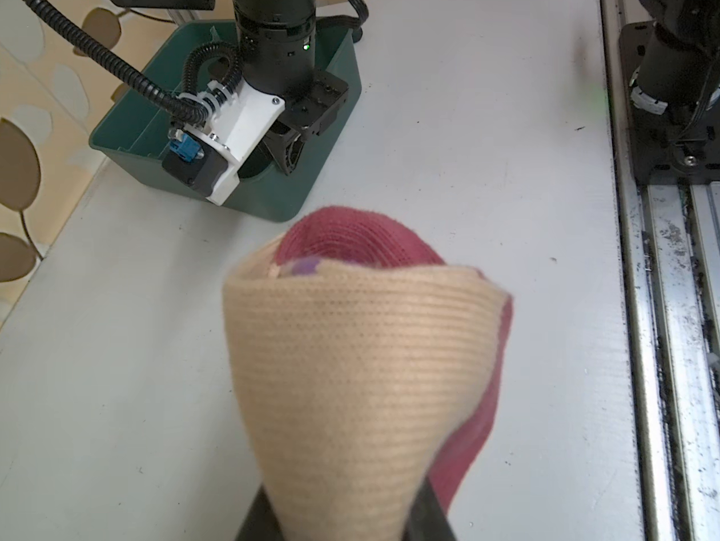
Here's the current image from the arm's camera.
How long would a straight line from the surface at (137, 285) to the surface at (160, 406) be in m?
0.154 metres.
What's the distance from my viewpoint to the surface at (137, 285) in m?
0.458 metres.
farther from camera: the surface at (164, 275) or the surface at (160, 406)?
The surface at (164, 275).
Need depth of the surface at (154, 424) from the camera. Measure in m.
0.370 metres.
